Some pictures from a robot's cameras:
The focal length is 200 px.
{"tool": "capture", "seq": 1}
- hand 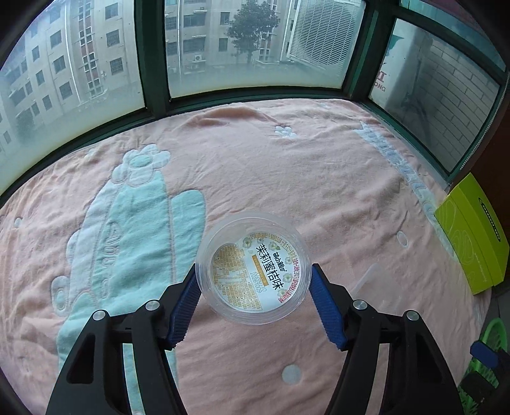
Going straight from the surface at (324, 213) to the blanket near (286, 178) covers 2.8in.
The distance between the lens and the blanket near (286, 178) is 10.4in.
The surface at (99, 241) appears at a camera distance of 7.3in.
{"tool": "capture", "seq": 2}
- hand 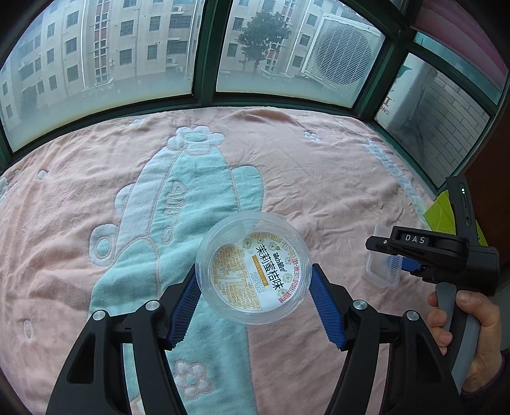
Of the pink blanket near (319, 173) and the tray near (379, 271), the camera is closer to the tray.
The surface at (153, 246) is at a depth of 7.5in.
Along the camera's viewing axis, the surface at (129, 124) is 11.9in out.
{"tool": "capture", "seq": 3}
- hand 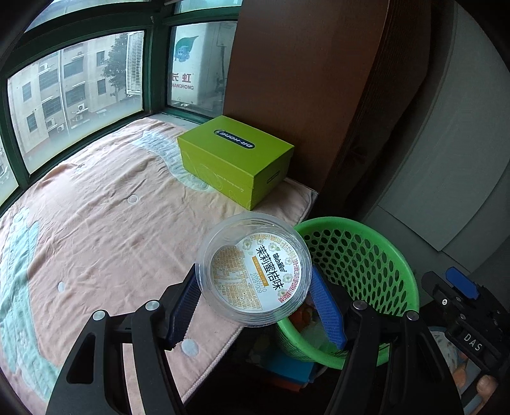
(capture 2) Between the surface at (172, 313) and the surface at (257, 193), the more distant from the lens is the surface at (257, 193).
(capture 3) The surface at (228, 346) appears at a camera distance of 8.3in.
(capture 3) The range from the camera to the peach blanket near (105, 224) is 11.7in.
